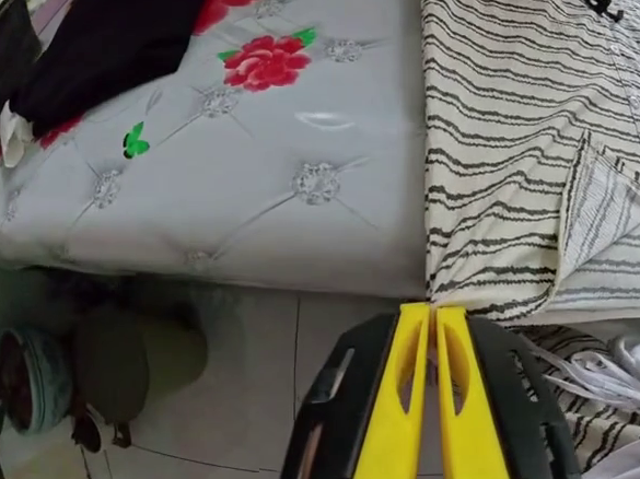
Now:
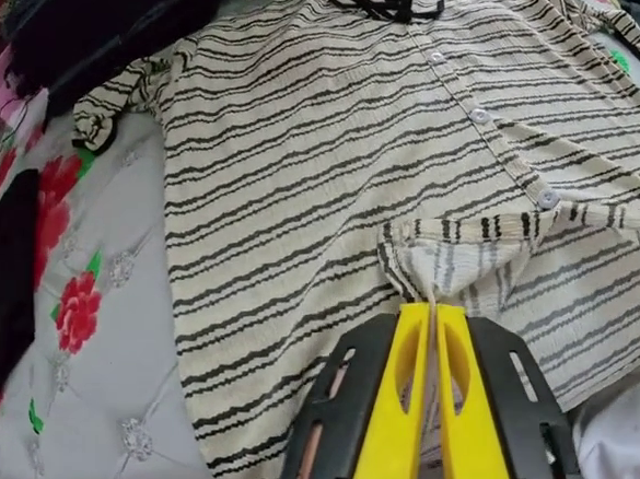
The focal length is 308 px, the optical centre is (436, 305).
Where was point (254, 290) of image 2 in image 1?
[487, 124]
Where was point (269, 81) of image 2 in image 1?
out of view
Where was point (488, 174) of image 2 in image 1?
[631, 139]
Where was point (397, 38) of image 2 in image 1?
[593, 21]
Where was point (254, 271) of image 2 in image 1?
[487, 112]
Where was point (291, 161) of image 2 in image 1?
[517, 58]
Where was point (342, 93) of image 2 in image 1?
[555, 36]
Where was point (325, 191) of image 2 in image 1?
[539, 91]
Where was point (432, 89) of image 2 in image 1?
[609, 69]
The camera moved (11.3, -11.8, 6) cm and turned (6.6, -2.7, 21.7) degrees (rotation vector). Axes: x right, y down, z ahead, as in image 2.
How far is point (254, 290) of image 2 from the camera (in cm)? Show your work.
Match in image 1: (487, 124)
Lens distortion: too large to triangulate
Depth ≈ 17.6 cm
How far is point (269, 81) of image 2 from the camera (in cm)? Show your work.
Match in image 1: out of view, so can't triangulate
Depth ≈ 21.1 cm
